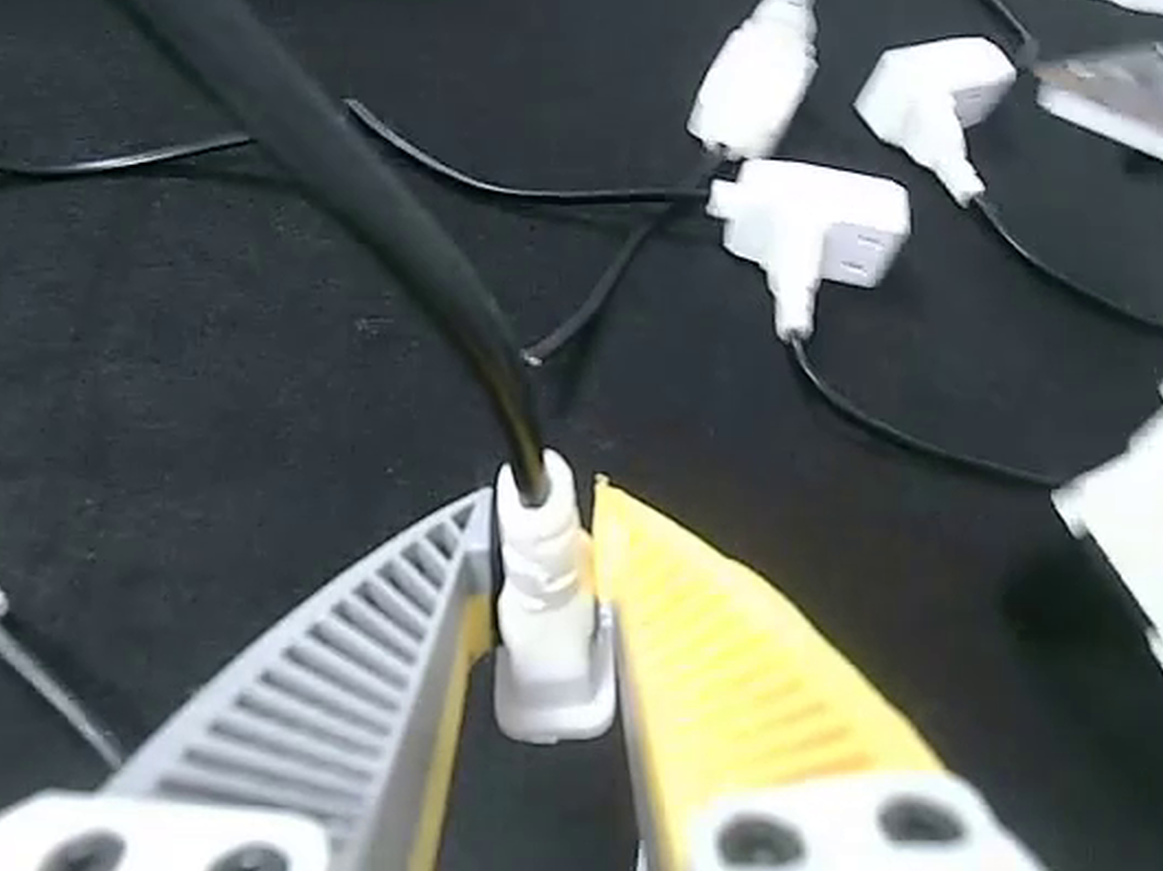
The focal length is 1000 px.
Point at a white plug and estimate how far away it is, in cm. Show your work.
Pixel: (810, 222)
Edge pixels: (755, 262), (889, 182)
Apparent size = √((889 - 755)² + (262 - 182)²) = 156 px
Actual size ≈ 4.6 cm
Depth = focal length · actual size / apparent size = 1000 · 4.6 / 156 = 29.5 cm
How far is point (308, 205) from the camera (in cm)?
29.8
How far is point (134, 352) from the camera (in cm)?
25.5
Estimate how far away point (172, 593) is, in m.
0.219
